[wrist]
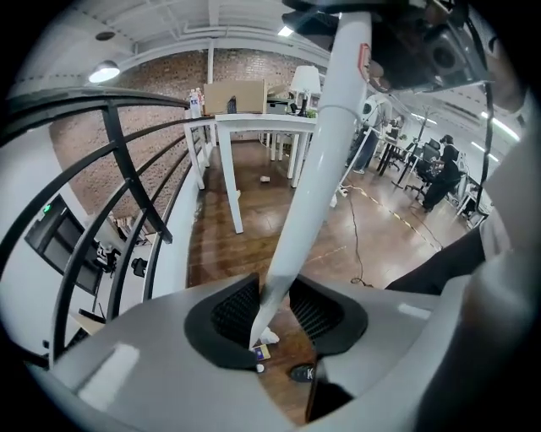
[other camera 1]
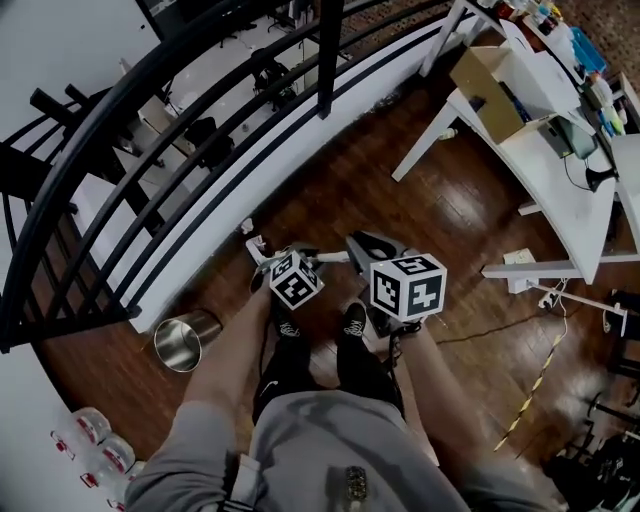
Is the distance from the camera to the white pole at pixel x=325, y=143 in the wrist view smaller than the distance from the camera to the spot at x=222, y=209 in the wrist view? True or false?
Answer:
true
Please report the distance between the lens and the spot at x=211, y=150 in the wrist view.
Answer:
261.9 cm
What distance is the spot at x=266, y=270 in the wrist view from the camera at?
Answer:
75.1 cm
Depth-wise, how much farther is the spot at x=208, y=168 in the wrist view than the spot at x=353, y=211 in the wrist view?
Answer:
61.3 cm
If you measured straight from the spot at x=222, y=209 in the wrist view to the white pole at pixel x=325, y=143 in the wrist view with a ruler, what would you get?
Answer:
118.3 cm
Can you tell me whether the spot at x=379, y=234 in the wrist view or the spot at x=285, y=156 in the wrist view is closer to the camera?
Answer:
the spot at x=379, y=234 in the wrist view
